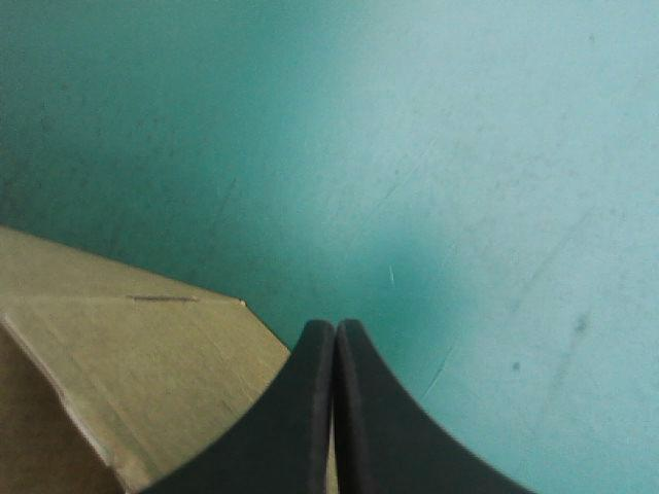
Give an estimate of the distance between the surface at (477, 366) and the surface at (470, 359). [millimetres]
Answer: about 5 mm
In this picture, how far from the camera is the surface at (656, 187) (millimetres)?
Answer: about 245 mm
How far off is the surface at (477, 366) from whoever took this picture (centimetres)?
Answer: about 25.6 cm
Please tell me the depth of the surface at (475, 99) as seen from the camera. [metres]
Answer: about 0.258 m
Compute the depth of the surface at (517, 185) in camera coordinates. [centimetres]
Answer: about 25.5 cm
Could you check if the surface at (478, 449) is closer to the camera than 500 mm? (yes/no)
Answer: yes
